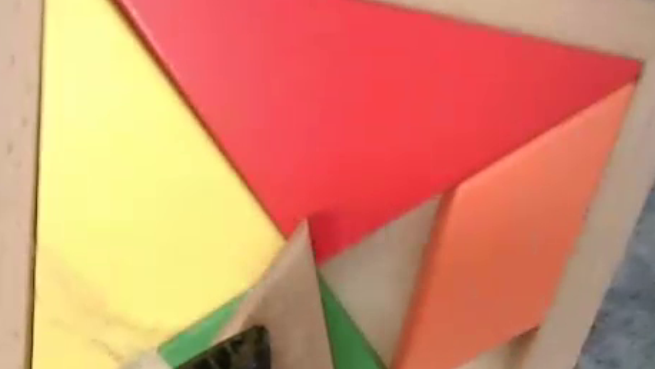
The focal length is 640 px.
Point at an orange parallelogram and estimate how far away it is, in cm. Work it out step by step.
Location: (501, 245)
Edge pixels: (439, 212), (567, 261)
Apparent span = sqrt((567 - 439)**2 + (261 - 212)**2) = 137 px
Real span ~ 2.7 cm
Distance = focal length * real span / apparent span = 640 * 2.7 / 137 = 12.6 cm
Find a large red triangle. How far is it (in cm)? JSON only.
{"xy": [365, 87], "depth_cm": 11.2}
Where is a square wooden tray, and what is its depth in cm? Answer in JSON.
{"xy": [5, 186], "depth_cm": 11.9}
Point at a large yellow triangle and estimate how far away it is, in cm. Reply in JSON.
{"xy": [123, 216], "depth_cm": 12.1}
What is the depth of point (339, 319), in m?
0.132
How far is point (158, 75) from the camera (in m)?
0.112
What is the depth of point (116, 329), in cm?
13.0
